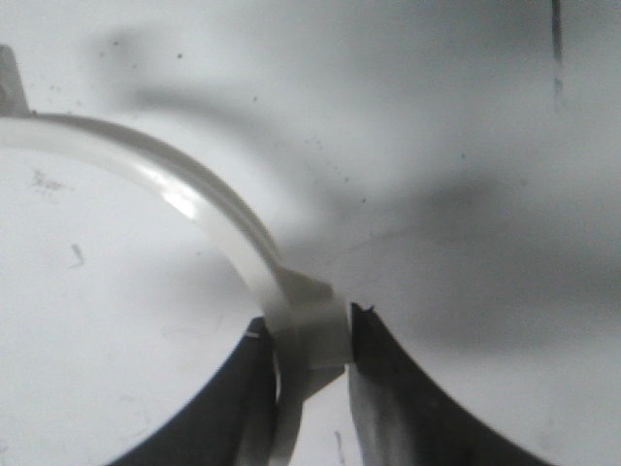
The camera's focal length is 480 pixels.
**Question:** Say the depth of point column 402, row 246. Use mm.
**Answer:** 155 millimeters.

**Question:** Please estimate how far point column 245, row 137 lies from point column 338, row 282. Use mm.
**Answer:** 56 millimeters.

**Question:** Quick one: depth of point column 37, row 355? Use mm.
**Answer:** 172 millimeters.

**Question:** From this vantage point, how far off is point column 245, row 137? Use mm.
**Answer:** 147 millimeters.

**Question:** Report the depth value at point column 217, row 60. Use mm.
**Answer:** 141 millimeters.

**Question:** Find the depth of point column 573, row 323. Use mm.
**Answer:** 161 millimeters.

